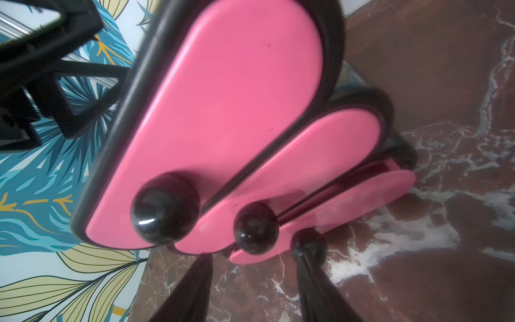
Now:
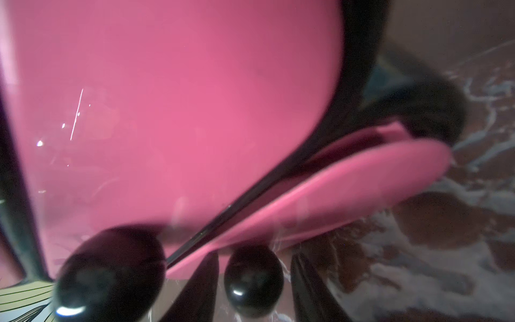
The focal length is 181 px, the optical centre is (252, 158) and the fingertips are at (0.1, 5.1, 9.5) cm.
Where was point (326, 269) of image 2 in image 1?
[347, 240]
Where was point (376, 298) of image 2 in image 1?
[378, 251]
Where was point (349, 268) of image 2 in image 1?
[361, 238]
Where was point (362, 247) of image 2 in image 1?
[369, 225]
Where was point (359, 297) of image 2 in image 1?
[368, 252]
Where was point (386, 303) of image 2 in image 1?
[383, 252]
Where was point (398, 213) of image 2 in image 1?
[389, 205]
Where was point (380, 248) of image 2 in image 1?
[379, 224]
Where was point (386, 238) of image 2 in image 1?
[382, 218]
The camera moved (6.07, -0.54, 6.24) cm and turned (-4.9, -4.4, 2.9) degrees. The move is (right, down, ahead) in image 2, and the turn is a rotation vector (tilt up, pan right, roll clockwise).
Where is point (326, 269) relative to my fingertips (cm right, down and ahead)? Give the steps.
In image 1: (347, 240)
Lens distortion: small
Corrected for the turn = (347, 240) rotated by (4.9, 4.4, -2.9) degrees = (366, 220)
Parallax in y = 220 − 269 = -49 px
Pixels from centre = 220 − 158 = 62 px
Depth = (focal length × move down − pixels from centre × move ahead) / parallax = (181 × (-0.54) − 62 × 6.24) / (-49) = (-97.74 − 386.88) / (-49) = -484.62 / (-49) = 9.9 cm
Right of the camera ≈ 4.1 cm
Down from the camera ≈ 5.7 cm
Offset = (right, down, depth) − fingertips = (4.1, 5.7, 9.9) − (0.1, 5.1, 9.5) = (4.0, 0.6, 0.4) cm
Between the fingers? maybe
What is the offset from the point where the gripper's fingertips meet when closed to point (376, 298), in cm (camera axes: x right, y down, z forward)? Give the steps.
In image 1: (378, 251)
Lens distortion: small
Corrected for the turn = (378, 251) rotated by (4.9, 4.4, -2.9) degrees = (399, 230)
Parallax in y = 230 − 298 = -68 px
Pixels from centre = 230 − 158 = 72 px
Depth = (focal length × move down − pixels from centre × move ahead) / parallax = (181 × (-0.54) − 72 × 6.24) / (-68) = (-97.74 − 449.28) / (-68) = -547.02 / (-68) = 8.0 cm
Right of the camera ≈ 5.5 cm
Down from the camera ≈ 5.8 cm
Offset = (right, down, depth) − fingertips = (5.5, 5.8, 8.0) − (0.1, 5.1, 9.5) = (5.4, 0.7, -1.5) cm
Between the fingers? no
